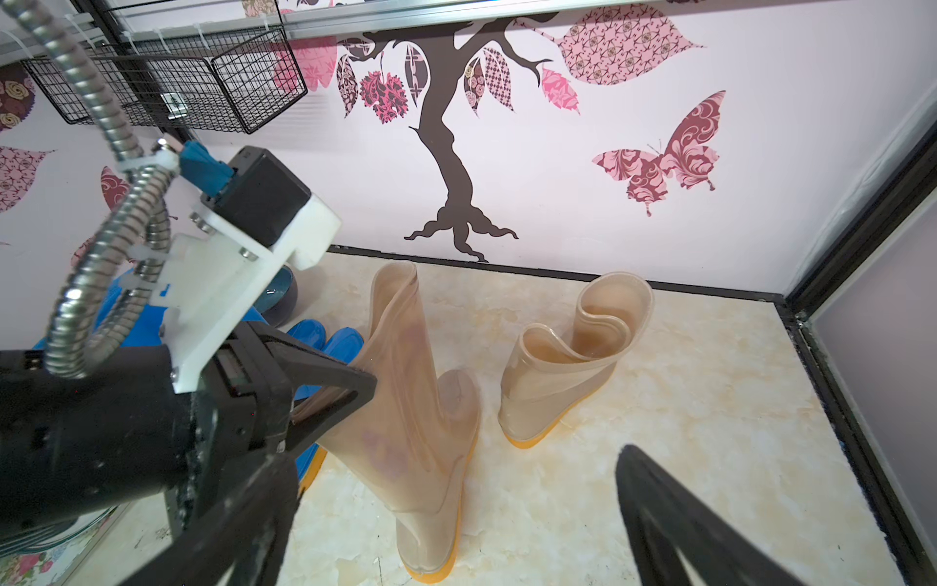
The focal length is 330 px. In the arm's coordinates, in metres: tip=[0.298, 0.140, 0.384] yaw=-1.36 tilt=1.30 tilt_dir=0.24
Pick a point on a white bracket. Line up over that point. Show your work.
White bracket: pixel (229, 264)
Going straight down, the gripper lands: below the image
Error right in the image ≈ -0.093 m
Error up in the image ≈ 0.069 m
Image right, in the arm's axes = (cos(yaw), sin(yaw)) = (cos(-1.36), sin(-1.36)) = (0.209, -0.978)
Image up, in the arm's axes = (-sin(yaw), cos(yaw)) = (0.978, 0.209)
Move = error right × image right + error up × image up = -0.093 × (0.209, -0.978) + 0.069 × (0.978, 0.209) = (0.048, 0.105) m
Goal = tip + move = (0.298, 0.140) + (0.048, 0.105) = (0.346, 0.245) m
Distance to move = √(0.048² + 0.105²) = 0.115 m
Lined up before the move (within 0.02 m)? 0.115 ≥ 0.02, so no
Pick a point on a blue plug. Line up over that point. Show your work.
Blue plug: pixel (202, 167)
Going straight down, the gripper lands: below the image
Error right in the image ≈ -0.090 m
Error up in the image ≈ 0.082 m
Image right, in the arm's axes = (cos(yaw), sin(yaw)) = (cos(-1.36), sin(-1.36)) = (0.209, -0.978)
Image up, in the arm's axes = (-sin(yaw), cos(yaw)) = (0.978, 0.209)
Move = error right × image right + error up × image up = -0.090 × (0.209, -0.978) + 0.082 × (0.978, 0.209) = (0.061, 0.105) m
Goal = tip + move = (0.298, 0.140) + (0.061, 0.105) = (0.359, 0.245) m
Distance to move = √(0.061² + 0.105²) = 0.121 m
Lined up before the move (within 0.02 m)? 0.121 ≥ 0.02, so no
